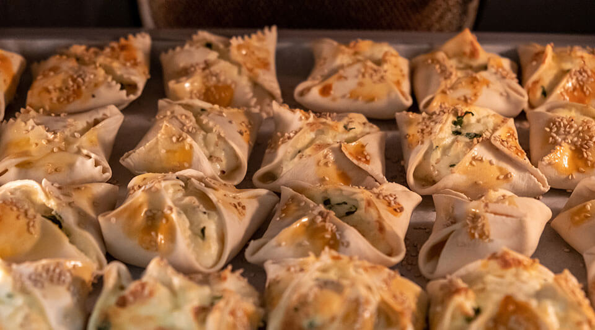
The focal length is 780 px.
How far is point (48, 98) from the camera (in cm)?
50.5
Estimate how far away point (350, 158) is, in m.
0.456
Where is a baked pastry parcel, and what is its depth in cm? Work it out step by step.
Location: (183, 220)
Edges: (101, 229), (270, 212)
Apparent size = √((270 − 101)² + (229 − 212)²) = 170 px
Real size ≈ 9.0 cm
Depth = focal length × real size ÷ apparent size = 780 × 9.0 ÷ 170 = 41.3 cm
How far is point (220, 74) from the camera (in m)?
0.524
